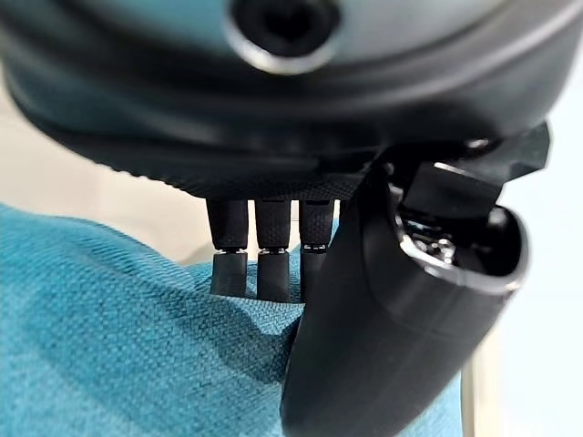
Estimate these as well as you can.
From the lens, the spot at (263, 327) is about 0.093 m away.
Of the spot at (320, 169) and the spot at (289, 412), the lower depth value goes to the spot at (320, 169).
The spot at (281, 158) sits 0.066 m from the camera.
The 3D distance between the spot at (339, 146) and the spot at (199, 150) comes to 0.032 m.
